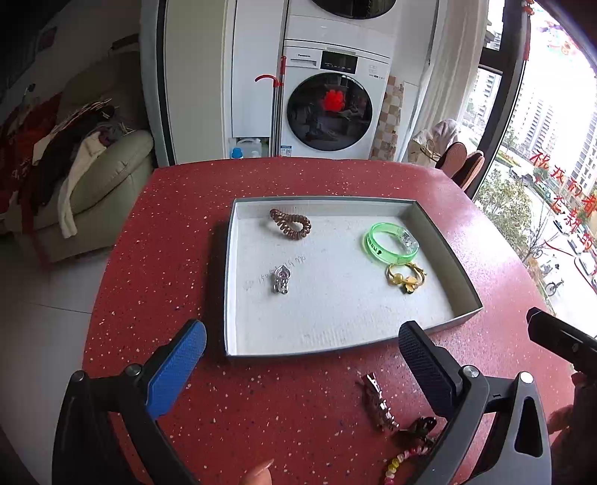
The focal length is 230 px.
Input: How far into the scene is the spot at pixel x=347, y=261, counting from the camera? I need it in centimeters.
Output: Estimated at 28.5 cm.
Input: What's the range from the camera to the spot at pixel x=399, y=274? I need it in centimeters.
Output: Somewhere near 26.5 cm.
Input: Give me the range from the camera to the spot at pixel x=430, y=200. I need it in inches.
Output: Looks like 16.9 in.
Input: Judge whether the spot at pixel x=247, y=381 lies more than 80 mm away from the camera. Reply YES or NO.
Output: YES.
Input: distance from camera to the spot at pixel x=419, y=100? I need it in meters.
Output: Looks like 1.161 m.
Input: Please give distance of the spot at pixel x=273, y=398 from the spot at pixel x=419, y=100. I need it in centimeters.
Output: approx 175.9 cm
